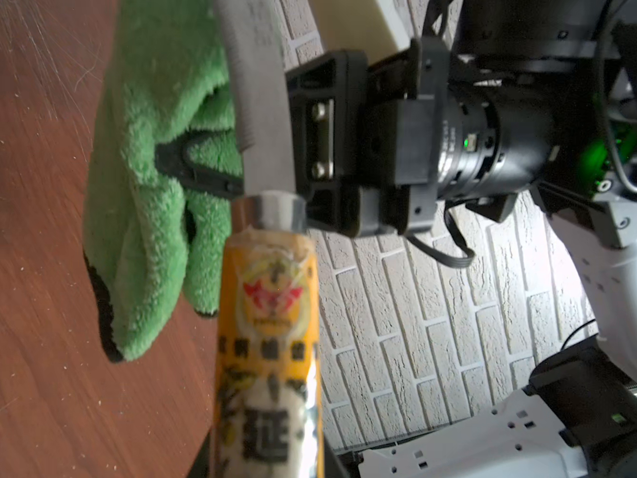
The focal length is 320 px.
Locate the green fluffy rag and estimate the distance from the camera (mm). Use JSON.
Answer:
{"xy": [153, 177], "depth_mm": 103}

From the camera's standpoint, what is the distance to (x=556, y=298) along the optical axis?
0.67m

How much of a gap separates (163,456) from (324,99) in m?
0.28

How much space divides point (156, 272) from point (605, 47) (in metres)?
0.22

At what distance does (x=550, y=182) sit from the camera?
0.21 meters

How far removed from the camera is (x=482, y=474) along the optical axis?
0.34 metres

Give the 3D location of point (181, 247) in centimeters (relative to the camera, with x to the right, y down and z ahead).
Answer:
(-5.0, 0.3, 11.1)

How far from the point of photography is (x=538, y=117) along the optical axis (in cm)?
18.2

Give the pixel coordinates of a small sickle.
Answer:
(270, 352)

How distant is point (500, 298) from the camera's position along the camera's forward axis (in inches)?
25.92

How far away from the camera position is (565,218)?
232mm

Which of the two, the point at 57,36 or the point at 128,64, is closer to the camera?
the point at 128,64

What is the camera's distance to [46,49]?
0.25 m

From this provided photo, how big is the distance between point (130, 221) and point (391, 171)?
0.10 meters

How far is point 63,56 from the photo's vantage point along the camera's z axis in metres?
0.27

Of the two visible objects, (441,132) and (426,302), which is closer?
(441,132)

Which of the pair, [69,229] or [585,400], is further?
[585,400]

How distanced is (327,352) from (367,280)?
0.16m

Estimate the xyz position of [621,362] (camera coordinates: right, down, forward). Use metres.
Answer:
(0.237, 0.093, 0.298)
